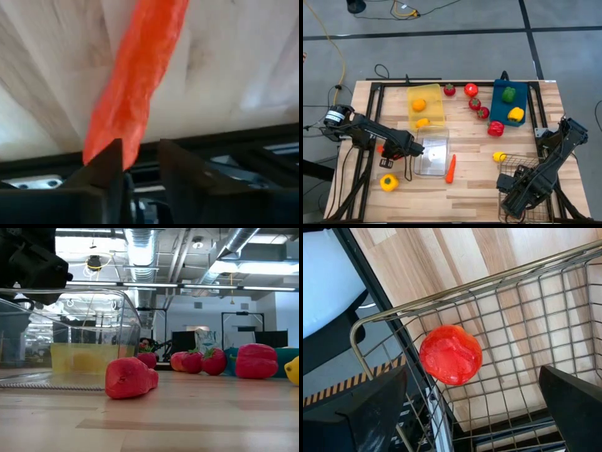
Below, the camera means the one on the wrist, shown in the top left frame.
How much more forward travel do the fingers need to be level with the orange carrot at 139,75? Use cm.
0.9 centimeters.
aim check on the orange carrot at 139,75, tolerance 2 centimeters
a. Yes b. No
b
